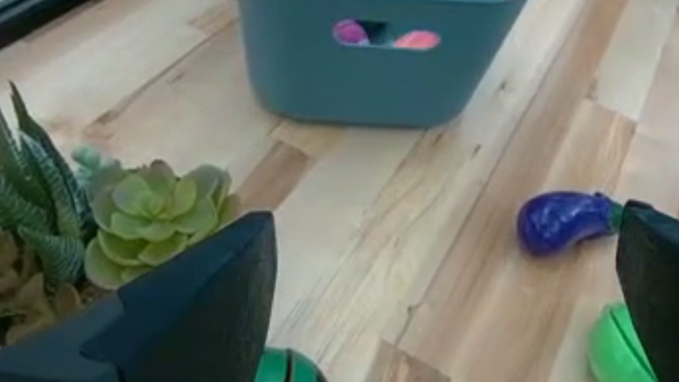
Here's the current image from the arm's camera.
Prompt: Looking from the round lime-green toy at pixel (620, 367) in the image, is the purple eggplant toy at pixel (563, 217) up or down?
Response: up

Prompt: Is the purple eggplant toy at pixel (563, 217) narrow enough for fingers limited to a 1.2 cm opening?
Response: no

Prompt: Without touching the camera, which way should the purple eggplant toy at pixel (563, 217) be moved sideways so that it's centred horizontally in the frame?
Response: left

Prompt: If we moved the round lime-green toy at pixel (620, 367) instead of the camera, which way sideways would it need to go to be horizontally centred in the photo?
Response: left

